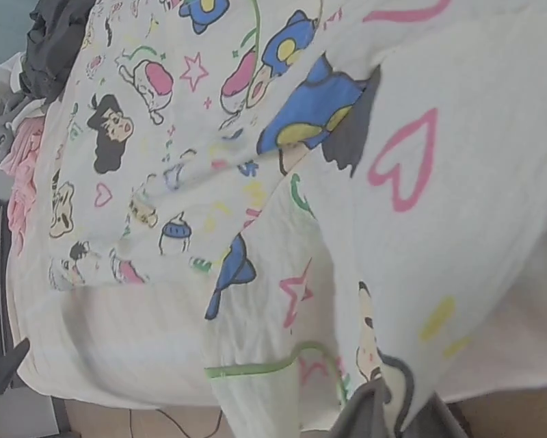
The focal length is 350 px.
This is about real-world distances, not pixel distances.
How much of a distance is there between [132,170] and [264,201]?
6.43 inches

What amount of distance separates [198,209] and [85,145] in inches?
7.33

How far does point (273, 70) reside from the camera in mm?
159

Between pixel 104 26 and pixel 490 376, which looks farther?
pixel 104 26

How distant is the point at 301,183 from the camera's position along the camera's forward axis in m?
0.121

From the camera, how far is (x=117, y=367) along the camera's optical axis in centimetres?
32.3

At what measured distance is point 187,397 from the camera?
0.873 feet

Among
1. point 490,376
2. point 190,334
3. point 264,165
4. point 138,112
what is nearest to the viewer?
point 490,376

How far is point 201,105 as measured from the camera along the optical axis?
20.0 centimetres

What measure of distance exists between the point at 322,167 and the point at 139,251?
6.03 inches

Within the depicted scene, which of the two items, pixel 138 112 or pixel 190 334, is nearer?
pixel 190 334

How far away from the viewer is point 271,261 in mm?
130

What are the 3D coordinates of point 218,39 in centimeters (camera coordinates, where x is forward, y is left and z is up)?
(18.9, 3.5, 9.8)

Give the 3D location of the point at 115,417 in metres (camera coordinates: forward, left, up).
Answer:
(1.480, 0.739, -0.857)

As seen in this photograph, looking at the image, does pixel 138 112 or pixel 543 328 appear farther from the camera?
pixel 138 112

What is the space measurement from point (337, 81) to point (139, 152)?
7.85 inches

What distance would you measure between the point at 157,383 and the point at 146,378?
1.4 centimetres

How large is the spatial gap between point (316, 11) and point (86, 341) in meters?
0.386

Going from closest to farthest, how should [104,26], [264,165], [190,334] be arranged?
[264,165]
[190,334]
[104,26]

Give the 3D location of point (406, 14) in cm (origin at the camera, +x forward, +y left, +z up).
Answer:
(7.7, -3.1, 5.2)

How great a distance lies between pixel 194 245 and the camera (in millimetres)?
185

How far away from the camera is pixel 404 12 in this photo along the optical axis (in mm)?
77

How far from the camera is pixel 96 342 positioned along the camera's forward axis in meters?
0.345
